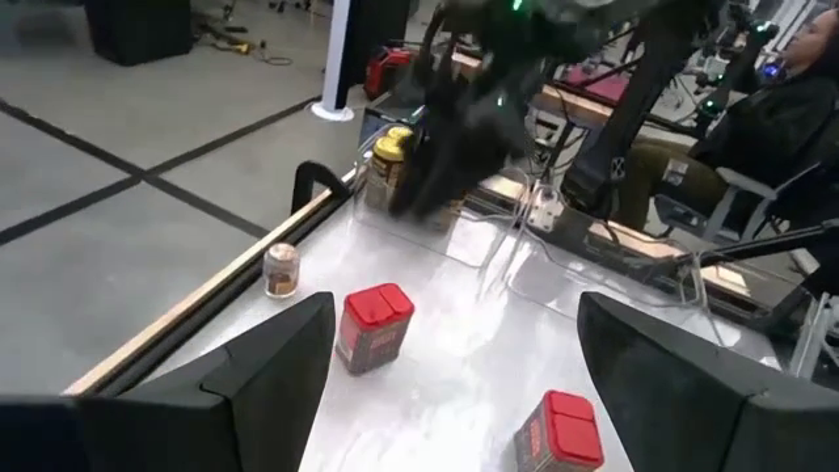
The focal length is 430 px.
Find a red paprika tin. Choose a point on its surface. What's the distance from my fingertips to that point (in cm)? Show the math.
Where the fingertips would meet: at (461, 313), depth ≈ 11.0 cm
Red paprika tin: at (376, 307), depth ≈ 42.7 cm
Forward = object depth − fingertip depth = 42.7 − 11.0 = 31.7 cm
Right of the fingertips ≈ -5.6 cm
Down from the fingertips ≈ 4.9 cm
Straight-line distance = √(forward² + right² + down²) = √(31.7² + (-5.6)² + 4.9²) = 32.6 cm
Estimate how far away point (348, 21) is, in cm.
272.4
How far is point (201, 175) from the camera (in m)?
2.109
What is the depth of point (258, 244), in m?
0.562
